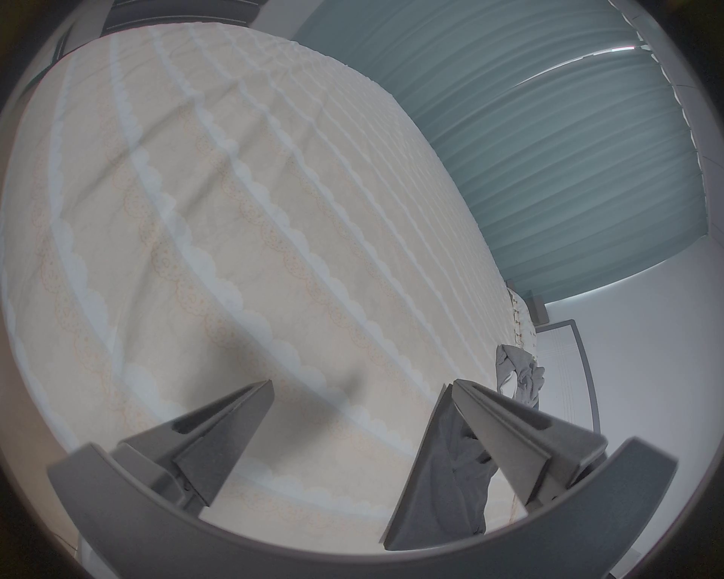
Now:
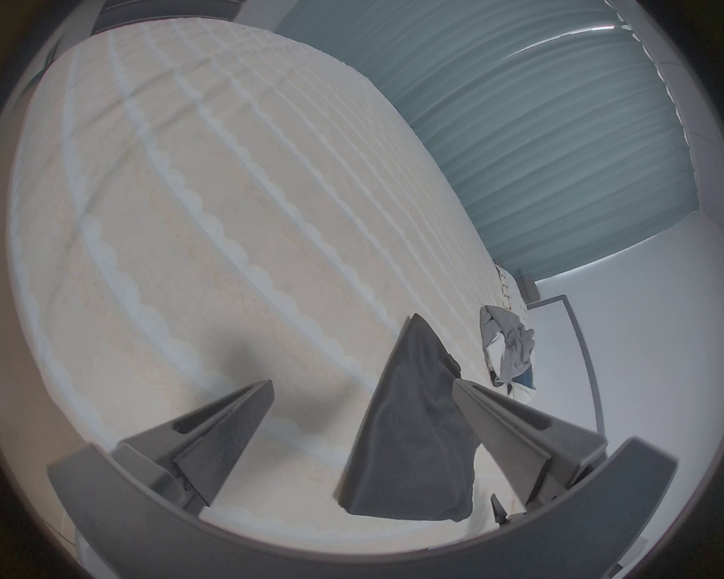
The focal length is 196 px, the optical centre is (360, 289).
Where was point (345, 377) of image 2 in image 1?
[399, 459]
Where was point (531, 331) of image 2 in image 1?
[542, 369]
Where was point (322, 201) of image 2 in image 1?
[377, 289]
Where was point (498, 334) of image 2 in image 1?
[511, 373]
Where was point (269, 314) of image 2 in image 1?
[347, 431]
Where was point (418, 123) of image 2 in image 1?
[437, 143]
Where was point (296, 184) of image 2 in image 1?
[353, 274]
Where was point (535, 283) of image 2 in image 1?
[545, 305]
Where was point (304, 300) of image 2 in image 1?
[371, 408]
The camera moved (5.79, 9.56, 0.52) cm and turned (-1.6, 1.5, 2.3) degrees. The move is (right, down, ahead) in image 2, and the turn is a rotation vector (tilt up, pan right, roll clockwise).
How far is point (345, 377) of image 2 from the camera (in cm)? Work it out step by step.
In image 1: (399, 459)
Lens distortion: too large to triangulate
Estimated depth ≈ 16.6 cm
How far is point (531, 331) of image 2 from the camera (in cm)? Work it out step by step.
In image 1: (542, 369)
Lens distortion: too large to triangulate
Estimated depth ≈ 48.4 cm
